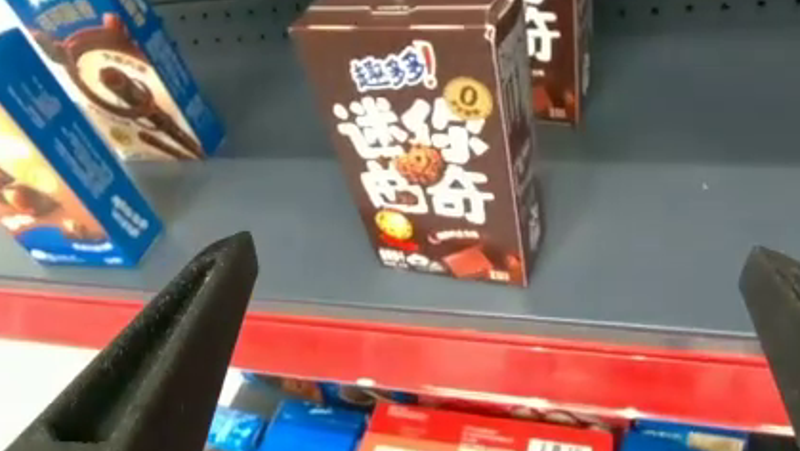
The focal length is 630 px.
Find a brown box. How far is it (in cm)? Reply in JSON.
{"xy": [407, 42], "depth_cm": 24.9}
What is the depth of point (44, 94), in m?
0.340
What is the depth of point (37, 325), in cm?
43.0
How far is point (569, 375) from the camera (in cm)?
32.2
